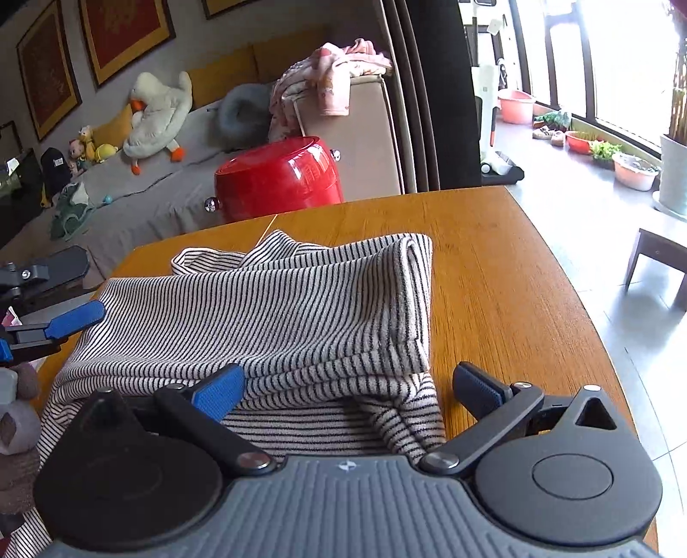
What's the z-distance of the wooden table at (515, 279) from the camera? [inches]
Around 8.0 inches.
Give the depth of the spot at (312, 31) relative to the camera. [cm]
114.7 centimeters from the camera.
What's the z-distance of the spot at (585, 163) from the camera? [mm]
Roughly 1612 millimeters.
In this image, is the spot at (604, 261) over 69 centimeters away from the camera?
yes
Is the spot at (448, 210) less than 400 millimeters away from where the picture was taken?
yes
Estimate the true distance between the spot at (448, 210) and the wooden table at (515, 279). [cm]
About 11.7 centimeters, straight-line.
